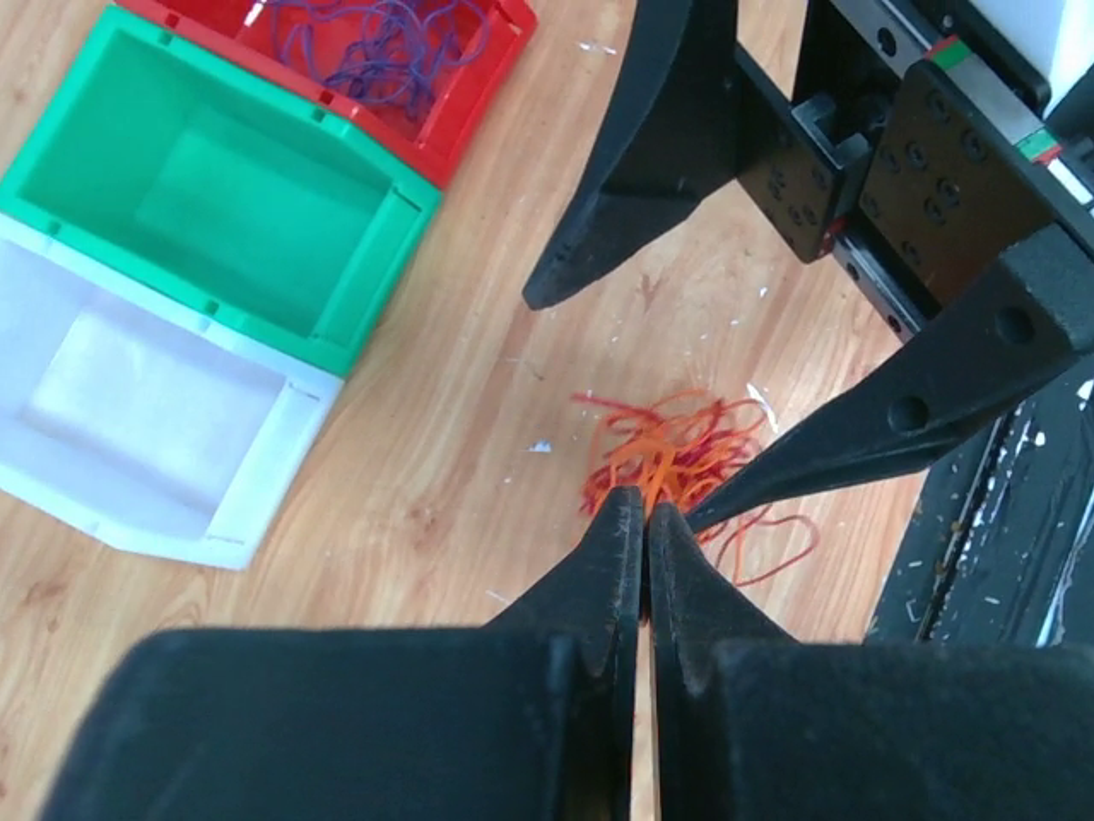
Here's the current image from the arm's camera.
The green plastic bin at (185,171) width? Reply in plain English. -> For the green plastic bin at (185,171), the width is 119 mm.
